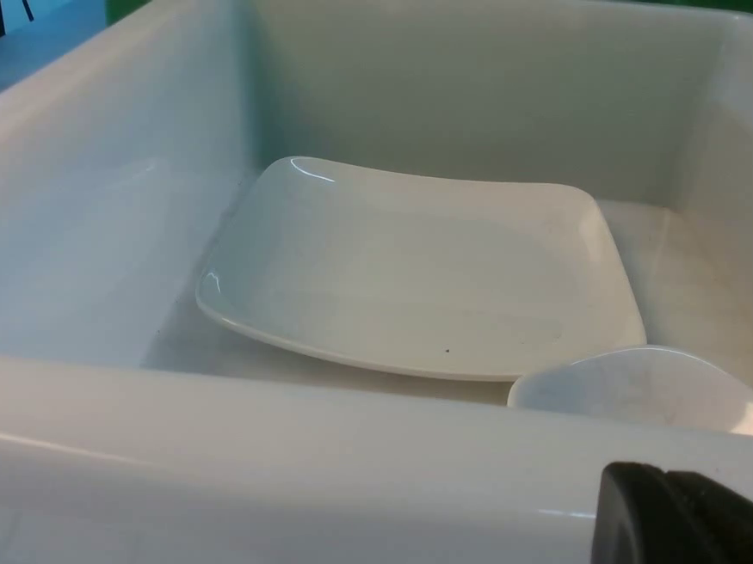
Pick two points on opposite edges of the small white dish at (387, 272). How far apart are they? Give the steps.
Real span ≈ 26.2 cm
Opposite edges: (212, 250), (633, 296)
Span in the image = sqrt((633 - 212)^2 + (296 - 250)^2) = 424 px
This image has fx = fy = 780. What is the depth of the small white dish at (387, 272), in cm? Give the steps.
Depth = focal length * real span / span in the image = 780 * 26.2 / 424 = 48.2 cm
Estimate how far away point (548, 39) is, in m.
0.556
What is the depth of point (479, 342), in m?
0.423
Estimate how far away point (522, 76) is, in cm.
56.9
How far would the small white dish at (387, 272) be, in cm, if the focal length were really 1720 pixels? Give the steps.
Depth = focal length * real span / span in the image = 1720 * 26.2 / 424 = 106.3 cm
